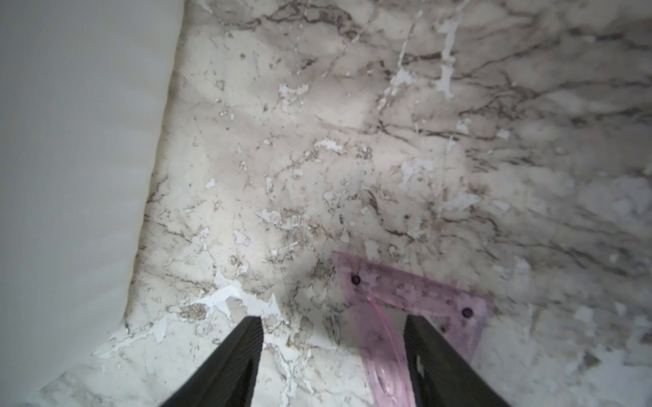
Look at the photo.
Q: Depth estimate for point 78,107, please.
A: Roughly 7.8 cm
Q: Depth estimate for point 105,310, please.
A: Roughly 11.7 cm
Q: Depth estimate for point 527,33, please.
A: Roughly 8.2 cm
